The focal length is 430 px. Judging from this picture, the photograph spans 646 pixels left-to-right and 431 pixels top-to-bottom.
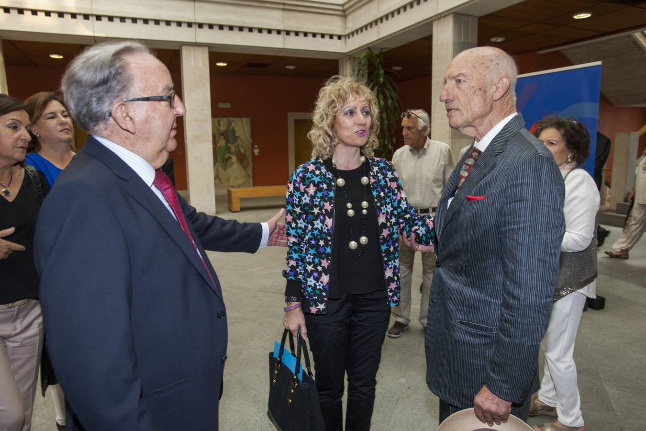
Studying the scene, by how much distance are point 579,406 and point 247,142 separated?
1256 cm

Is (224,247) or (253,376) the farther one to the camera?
(253,376)

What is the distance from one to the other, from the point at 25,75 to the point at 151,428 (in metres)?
13.4

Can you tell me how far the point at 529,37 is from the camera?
9117 millimetres

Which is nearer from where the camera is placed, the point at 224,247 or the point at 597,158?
the point at 224,247

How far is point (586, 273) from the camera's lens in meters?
2.13

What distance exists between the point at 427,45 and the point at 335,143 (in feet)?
28.4

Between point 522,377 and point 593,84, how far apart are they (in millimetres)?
2890

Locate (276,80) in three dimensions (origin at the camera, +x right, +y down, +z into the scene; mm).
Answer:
(-1491, -4349, 13891)

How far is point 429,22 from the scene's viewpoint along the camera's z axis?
730 centimetres

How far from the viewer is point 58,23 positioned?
24.7ft

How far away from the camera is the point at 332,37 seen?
31.7ft

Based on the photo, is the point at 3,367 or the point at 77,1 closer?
the point at 3,367

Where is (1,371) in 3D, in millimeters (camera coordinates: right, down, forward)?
(-1337, 647, 1788)

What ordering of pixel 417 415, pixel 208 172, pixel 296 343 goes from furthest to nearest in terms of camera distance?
pixel 208 172 > pixel 296 343 > pixel 417 415

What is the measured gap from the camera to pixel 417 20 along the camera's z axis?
24.2 ft

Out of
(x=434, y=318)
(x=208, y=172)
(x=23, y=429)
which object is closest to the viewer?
(x=434, y=318)

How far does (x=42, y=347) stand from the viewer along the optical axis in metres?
2.10

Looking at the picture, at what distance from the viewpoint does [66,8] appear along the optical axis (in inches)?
296

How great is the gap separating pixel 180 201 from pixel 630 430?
2589mm

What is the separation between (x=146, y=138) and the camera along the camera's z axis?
1.19 metres

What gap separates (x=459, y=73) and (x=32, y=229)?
6.46 feet

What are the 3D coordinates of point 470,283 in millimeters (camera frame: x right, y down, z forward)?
(473, 219, 1384)
